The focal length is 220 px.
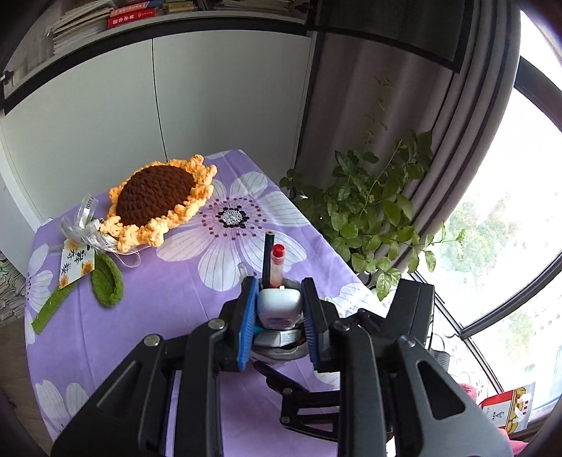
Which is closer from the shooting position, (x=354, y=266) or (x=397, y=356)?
(x=397, y=356)

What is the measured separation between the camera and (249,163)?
45.6cm

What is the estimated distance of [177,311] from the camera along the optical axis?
23.5 cm

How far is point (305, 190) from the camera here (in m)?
0.69

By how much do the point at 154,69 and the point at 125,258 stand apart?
0.49 meters

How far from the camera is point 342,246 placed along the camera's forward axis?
60.5 centimetres

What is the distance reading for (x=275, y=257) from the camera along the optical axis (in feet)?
0.47

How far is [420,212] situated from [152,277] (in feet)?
2.40

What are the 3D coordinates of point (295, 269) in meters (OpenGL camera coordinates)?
(0.019, -0.056, -0.301)

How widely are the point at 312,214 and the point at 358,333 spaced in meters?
0.59

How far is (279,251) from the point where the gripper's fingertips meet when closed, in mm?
24

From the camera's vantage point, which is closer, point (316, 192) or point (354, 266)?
point (354, 266)

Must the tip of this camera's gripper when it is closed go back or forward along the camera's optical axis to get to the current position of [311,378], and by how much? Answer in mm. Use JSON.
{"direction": "forward", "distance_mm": 73}

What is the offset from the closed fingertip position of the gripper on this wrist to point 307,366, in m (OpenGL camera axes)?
(0.029, -0.124, -0.082)

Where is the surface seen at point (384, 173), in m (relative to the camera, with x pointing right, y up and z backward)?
(0.310, 0.171, -0.590)

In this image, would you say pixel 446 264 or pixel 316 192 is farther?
pixel 446 264

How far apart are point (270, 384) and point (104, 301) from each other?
0.792 ft

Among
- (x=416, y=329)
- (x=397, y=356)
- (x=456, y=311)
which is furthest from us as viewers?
(x=456, y=311)

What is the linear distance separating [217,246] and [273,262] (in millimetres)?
184

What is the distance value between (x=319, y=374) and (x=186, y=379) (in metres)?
0.21

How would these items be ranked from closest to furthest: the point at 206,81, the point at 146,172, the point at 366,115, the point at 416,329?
the point at 416,329 → the point at 146,172 → the point at 206,81 → the point at 366,115

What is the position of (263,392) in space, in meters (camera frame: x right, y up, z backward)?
(-0.021, -0.179, -0.187)

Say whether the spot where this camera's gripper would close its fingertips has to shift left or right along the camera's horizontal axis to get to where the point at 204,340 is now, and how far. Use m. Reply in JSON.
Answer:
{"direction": "left", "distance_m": 0.028}

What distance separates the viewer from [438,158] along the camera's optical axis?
475mm

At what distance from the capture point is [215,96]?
1.786 feet

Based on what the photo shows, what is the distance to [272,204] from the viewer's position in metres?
0.38

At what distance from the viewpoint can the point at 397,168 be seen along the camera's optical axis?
21.27 inches
